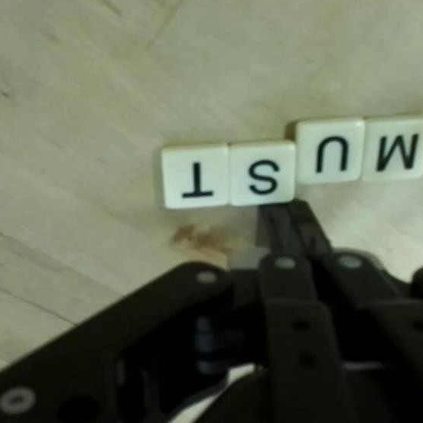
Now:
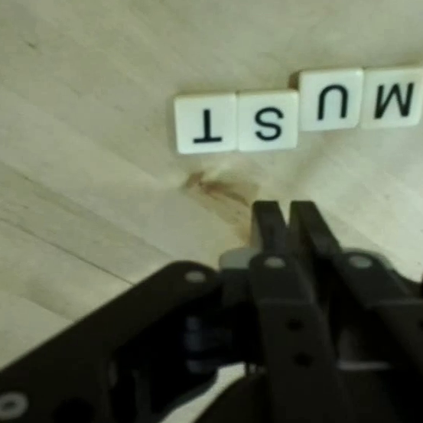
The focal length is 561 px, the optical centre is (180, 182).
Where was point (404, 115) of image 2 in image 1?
[408, 167]
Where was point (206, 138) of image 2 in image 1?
[196, 192]
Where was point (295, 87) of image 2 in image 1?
[292, 139]
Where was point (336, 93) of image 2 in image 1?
[336, 145]
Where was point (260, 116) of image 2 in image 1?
[254, 169]
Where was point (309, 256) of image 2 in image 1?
on the gripper
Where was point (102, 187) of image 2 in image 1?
[84, 243]
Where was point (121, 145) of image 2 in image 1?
[104, 199]
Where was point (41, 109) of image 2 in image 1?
[17, 161]
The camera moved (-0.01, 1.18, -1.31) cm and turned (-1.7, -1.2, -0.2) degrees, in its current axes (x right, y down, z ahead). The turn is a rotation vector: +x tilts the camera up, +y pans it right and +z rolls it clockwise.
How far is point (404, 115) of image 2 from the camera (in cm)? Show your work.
Same point in image 1: (408, 167)
Lens distortion: small
With the camera's turn undone = (408, 167) rotated by (1.7, 1.2, 0.2) degrees = (422, 151)
Shift in y = 151 - 115 = 36 px
Pixels from centre = 151 - 182 = -31 px
Depth = (focal length * move down - pixels from centre * move ahead) / shift = (561 * 1.18 - (-31) * (-1.31)) / 36 = (661.98 - 40.61) / 36 = 621.37 / 36 = 17.3 cm
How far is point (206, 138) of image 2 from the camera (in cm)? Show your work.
Same point in image 1: (196, 192)
Lens distortion: small
With the camera's turn undone = (196, 192) rotated by (1.7, 1.2, 0.2) degrees = (208, 175)
Shift in y = 175 - 138 = 37 px
Pixels from centre = 175 - 182 = -7 px
Depth = (focal length * move down - pixels from centre * move ahead) / shift = (561 * 1.18 - (-7) * (-1.31)) / 37 = (661.98 - 9.17) / 37 = 652.81 / 37 = 17.6 cm
